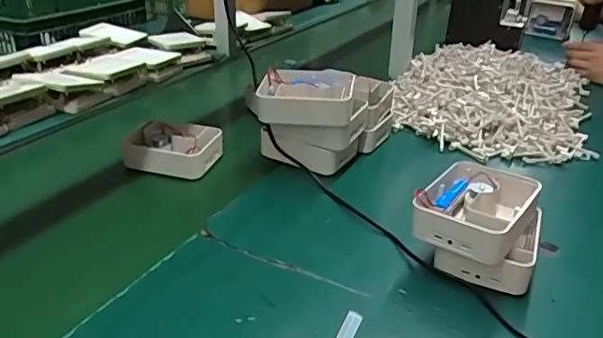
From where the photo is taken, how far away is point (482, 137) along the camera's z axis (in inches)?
33.36

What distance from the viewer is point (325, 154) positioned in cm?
73.4

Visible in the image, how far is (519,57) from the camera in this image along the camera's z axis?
120.4 cm

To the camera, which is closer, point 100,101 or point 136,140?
point 136,140

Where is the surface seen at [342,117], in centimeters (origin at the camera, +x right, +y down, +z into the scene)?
(5.5, -6.9, 70.1)

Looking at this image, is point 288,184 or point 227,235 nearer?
point 227,235

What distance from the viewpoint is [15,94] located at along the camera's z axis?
904mm

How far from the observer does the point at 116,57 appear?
1121mm

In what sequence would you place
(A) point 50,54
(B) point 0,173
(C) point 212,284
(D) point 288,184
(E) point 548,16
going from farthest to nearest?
(E) point 548,16 > (A) point 50,54 > (B) point 0,173 > (D) point 288,184 > (C) point 212,284

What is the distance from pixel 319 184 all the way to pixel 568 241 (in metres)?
0.316

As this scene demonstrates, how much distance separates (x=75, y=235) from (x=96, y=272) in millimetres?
64

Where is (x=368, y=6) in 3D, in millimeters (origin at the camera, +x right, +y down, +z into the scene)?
(259, -629, 2038)

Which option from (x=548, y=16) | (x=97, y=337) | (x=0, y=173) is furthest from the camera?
(x=548, y=16)

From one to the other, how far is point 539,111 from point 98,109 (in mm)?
800

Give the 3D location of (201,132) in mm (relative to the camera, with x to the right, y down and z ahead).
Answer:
(-157, -57, 822)

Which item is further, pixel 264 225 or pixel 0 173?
pixel 0 173

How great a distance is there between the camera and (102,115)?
101.1cm

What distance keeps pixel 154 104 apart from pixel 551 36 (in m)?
1.146

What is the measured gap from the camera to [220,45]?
1294mm

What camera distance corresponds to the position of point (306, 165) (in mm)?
752

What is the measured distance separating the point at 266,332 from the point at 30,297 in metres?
0.415

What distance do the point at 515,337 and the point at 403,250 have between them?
0.151 metres

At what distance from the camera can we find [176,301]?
0.516 metres
